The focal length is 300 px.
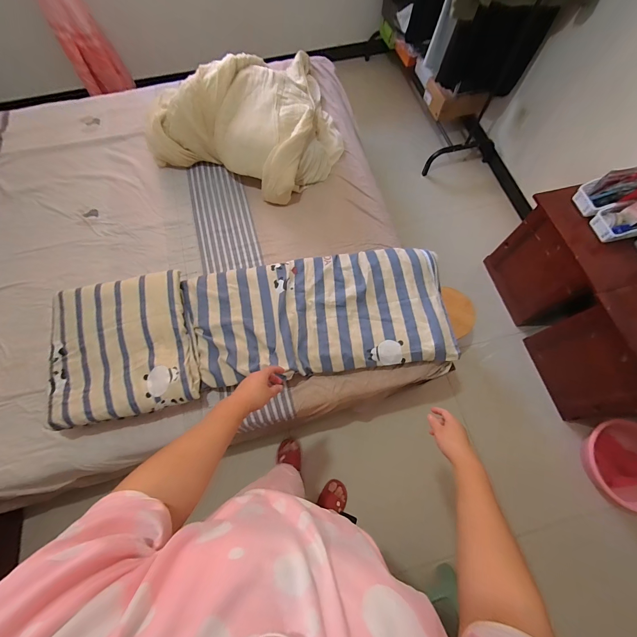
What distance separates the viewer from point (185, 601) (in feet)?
0.678

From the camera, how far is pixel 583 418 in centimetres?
122.3

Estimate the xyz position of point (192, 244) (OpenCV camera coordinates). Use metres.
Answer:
(-0.513, -0.300, 1.208)

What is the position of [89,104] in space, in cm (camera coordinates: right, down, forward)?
(-106.7, -99.8, 138.7)

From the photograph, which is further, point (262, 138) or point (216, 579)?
point (262, 138)

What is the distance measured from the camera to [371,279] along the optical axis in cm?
106.6

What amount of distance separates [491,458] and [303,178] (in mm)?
1779

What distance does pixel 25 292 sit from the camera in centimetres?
112.5

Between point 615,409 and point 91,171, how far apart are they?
2.290 m

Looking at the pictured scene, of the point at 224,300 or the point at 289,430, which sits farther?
the point at 289,430

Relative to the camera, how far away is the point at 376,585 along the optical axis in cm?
26.6

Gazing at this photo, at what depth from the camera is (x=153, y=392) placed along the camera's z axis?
35.38 inches

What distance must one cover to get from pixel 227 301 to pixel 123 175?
0.820 m

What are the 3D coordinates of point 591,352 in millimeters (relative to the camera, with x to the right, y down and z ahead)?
(1043, 131, 1136)

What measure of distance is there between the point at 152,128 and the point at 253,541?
1.459 metres

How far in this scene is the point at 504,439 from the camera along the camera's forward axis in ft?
5.343

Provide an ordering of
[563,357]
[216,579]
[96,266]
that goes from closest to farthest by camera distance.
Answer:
[216,579], [96,266], [563,357]

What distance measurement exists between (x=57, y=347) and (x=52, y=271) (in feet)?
1.266

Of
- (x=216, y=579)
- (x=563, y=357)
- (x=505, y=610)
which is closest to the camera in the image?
(x=216, y=579)

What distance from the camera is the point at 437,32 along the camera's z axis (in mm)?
1426

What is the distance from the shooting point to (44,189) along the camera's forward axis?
1.225m

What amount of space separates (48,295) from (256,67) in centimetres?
123.2

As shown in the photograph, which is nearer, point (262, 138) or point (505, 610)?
point (505, 610)
